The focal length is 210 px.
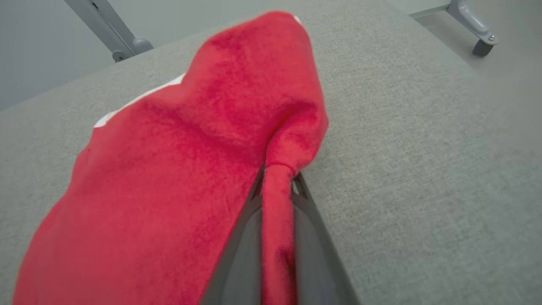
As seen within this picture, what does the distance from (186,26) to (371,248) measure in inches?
22.30

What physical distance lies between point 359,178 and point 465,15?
0.91 meters

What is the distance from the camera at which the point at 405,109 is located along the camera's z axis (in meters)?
0.16

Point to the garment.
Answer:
(190, 170)

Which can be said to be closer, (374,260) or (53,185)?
(374,260)

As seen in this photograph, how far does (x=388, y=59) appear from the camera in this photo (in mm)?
182

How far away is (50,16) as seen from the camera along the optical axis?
390 millimetres

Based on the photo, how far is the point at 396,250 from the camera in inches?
4.53

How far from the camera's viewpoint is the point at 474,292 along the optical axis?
102 mm

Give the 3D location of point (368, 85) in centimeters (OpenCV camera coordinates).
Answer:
(8.1, -5.4, 17.1)

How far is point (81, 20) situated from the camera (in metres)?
0.41

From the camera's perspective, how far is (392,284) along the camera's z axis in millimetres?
108

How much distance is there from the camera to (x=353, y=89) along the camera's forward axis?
6.72 inches

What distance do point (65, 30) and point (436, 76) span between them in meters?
0.66

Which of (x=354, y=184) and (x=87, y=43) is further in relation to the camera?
(x=87, y=43)

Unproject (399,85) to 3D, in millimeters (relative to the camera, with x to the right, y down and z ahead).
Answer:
(106, -53, 167)

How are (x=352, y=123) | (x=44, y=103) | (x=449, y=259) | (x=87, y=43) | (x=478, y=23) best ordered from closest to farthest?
(x=449, y=259)
(x=352, y=123)
(x=44, y=103)
(x=87, y=43)
(x=478, y=23)

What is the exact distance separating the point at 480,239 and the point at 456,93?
109 mm
